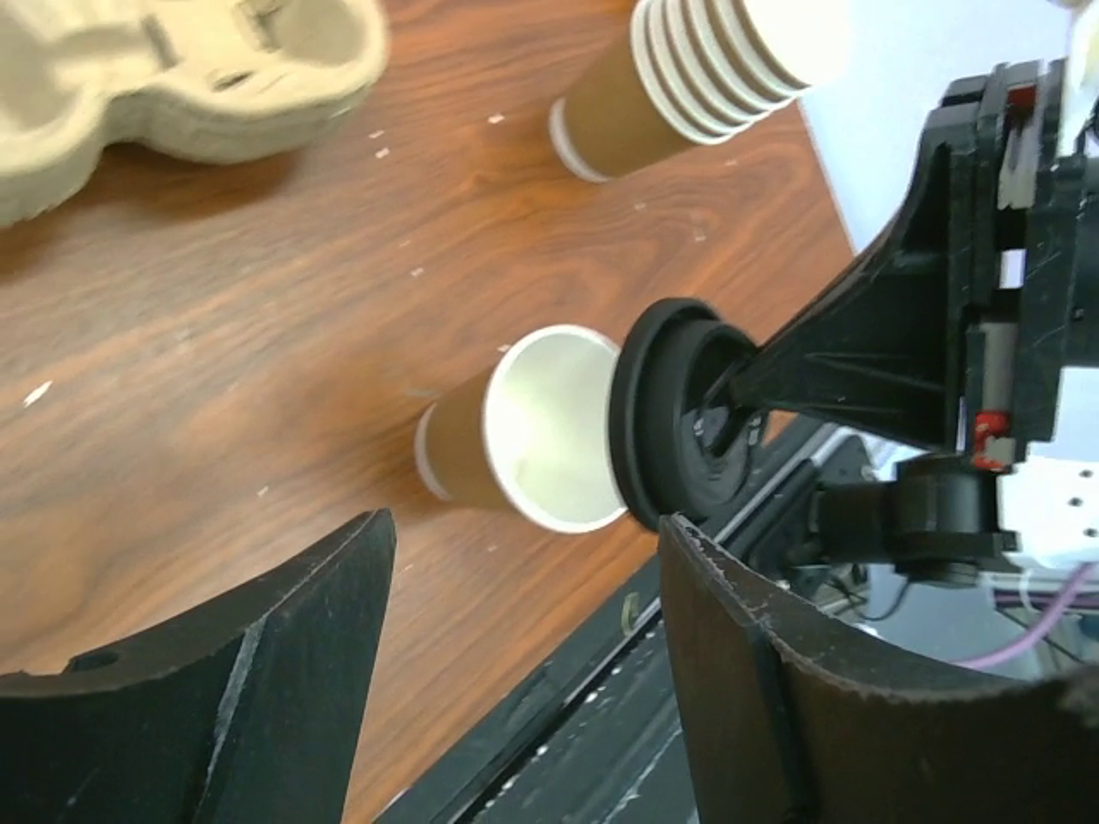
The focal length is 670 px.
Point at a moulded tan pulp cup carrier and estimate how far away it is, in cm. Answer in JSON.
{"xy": [181, 95], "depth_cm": 22.3}
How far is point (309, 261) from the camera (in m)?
0.317
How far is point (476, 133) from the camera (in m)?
0.390
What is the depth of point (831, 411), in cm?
23.8
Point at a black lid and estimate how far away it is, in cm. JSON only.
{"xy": [684, 442], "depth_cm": 22.3}
